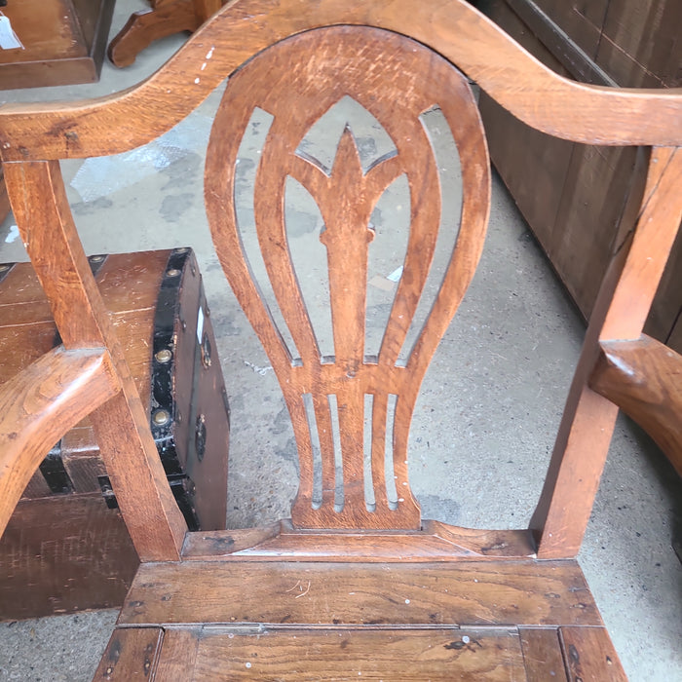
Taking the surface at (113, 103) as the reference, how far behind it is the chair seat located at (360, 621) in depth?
16.7 centimetres
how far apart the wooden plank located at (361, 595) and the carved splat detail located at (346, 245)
34.8 centimetres
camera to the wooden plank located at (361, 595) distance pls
93.7 centimetres
